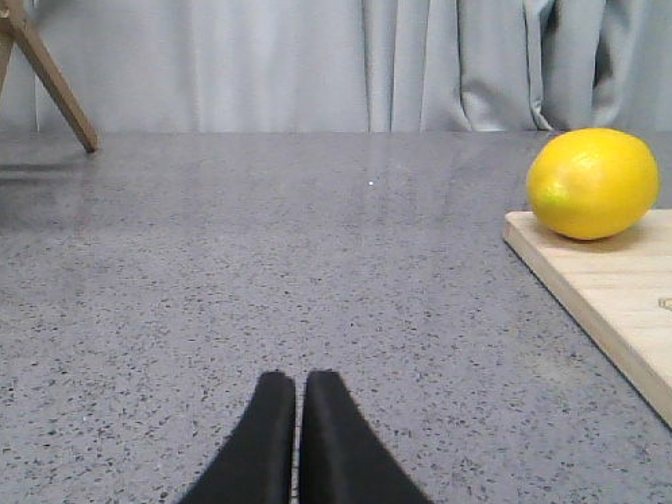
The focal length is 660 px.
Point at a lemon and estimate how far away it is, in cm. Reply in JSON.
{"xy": [593, 182], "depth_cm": 36.5}
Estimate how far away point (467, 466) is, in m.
0.244
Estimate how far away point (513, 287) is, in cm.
38.1
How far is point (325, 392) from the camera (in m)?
0.104
